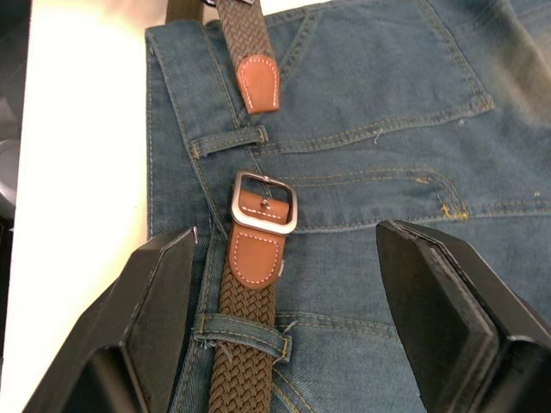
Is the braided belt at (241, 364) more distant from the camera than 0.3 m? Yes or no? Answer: No
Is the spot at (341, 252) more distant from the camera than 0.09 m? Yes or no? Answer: Yes
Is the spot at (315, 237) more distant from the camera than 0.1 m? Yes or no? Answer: Yes
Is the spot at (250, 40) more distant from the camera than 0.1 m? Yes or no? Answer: Yes
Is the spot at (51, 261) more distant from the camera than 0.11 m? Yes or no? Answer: Yes
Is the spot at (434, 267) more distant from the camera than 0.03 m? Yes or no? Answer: Yes
